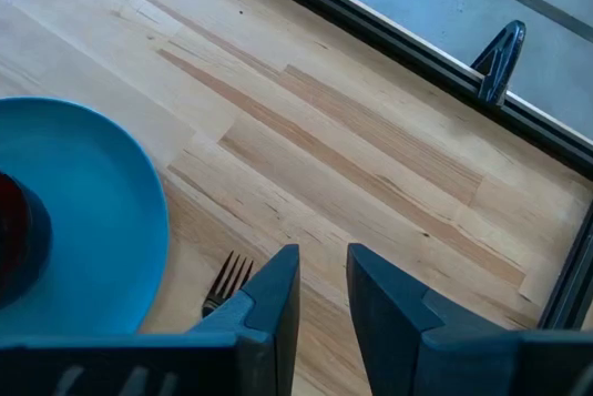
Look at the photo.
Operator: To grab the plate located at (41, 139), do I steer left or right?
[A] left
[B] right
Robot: A
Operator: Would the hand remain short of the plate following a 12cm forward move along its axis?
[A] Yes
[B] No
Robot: A
